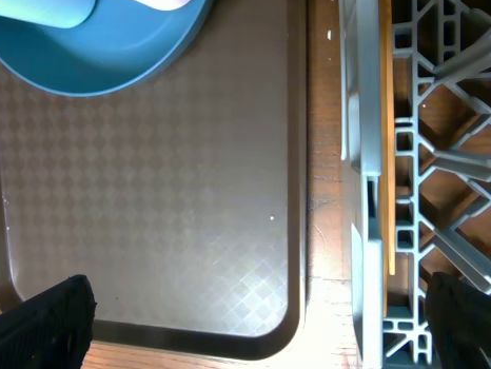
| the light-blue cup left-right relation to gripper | left |
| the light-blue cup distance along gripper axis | 20.3 cm |
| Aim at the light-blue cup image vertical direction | up |
